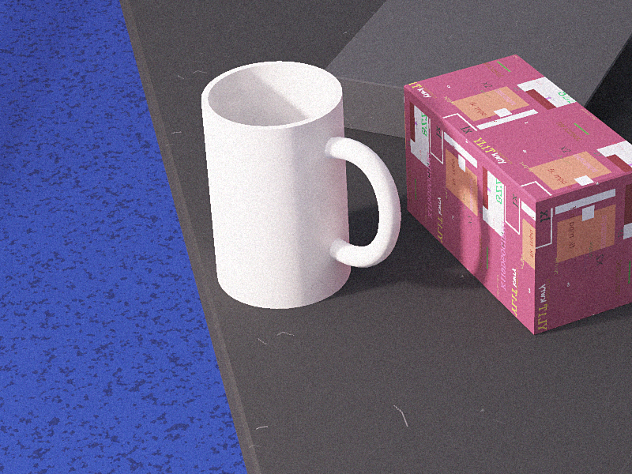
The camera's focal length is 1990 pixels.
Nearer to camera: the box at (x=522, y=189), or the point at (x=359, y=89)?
box at (x=522, y=189)

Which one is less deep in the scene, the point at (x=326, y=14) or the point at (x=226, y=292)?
point at (x=226, y=292)

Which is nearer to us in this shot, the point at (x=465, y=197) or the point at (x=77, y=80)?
point at (x=465, y=197)

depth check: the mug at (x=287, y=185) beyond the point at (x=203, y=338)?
no

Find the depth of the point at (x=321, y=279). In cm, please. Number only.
95.1

